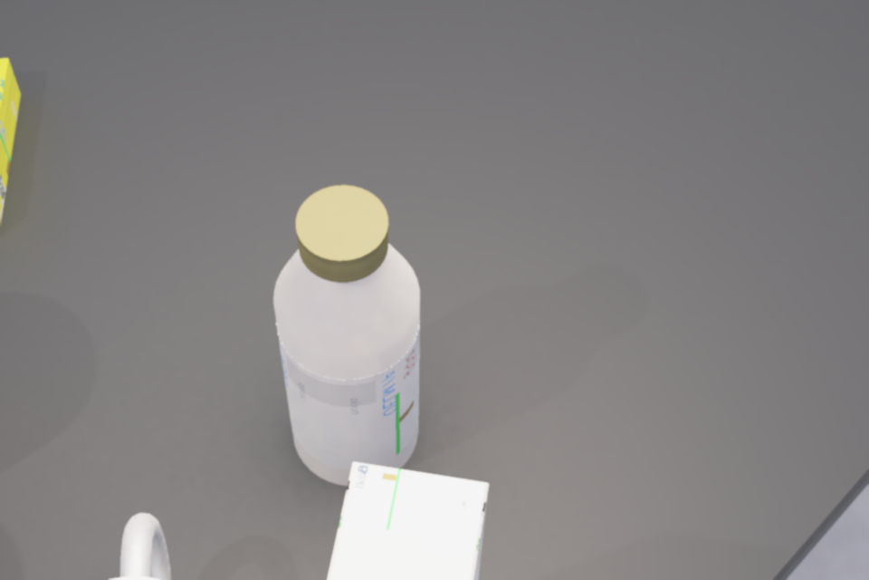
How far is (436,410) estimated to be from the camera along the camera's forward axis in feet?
1.942

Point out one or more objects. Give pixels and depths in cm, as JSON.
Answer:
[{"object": "bottle", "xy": [348, 337], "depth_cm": 48.3}]

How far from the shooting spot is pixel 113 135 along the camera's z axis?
668mm

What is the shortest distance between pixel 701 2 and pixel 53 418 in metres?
0.376

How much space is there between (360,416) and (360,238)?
3.47 inches

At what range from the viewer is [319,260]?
460mm

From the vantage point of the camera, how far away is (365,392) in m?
0.510

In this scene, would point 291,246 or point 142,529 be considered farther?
point 291,246

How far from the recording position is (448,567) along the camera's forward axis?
39.1cm

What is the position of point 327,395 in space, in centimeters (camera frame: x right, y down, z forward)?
(-3.8, 3.8, 51.2)

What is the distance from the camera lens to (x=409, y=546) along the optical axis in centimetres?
39.4

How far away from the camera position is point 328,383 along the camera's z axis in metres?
0.504

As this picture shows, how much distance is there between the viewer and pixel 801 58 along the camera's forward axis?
70.1 centimetres

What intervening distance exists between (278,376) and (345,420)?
81 millimetres

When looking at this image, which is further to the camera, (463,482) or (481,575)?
(481,575)

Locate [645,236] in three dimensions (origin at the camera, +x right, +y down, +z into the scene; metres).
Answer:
(0.095, -0.024, 0.642)

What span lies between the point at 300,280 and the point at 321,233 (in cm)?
2.4

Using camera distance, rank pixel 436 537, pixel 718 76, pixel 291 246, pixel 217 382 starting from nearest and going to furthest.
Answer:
pixel 436 537
pixel 217 382
pixel 291 246
pixel 718 76
